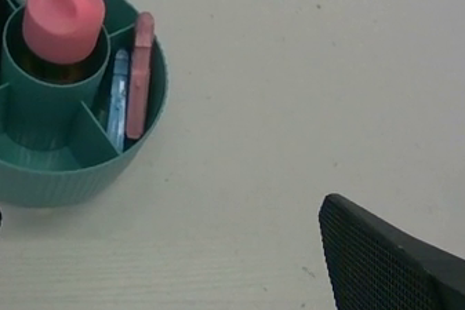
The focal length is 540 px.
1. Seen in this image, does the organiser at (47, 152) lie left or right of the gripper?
left
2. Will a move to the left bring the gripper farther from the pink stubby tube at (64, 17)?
no
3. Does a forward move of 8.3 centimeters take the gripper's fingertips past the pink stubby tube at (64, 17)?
no
